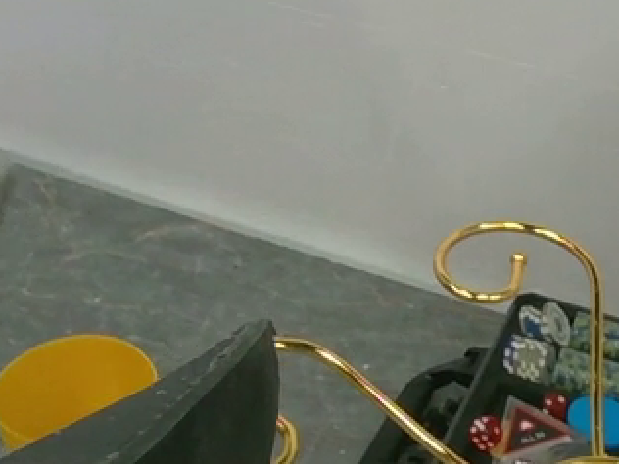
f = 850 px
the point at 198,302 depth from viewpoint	80.2 centimeters.
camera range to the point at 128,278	83.2 centimeters.
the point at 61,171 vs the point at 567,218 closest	The point at 567,218.
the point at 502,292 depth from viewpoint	78.6 centimeters.
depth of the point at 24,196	95.0 centimeters.
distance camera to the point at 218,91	86.3 centimeters.
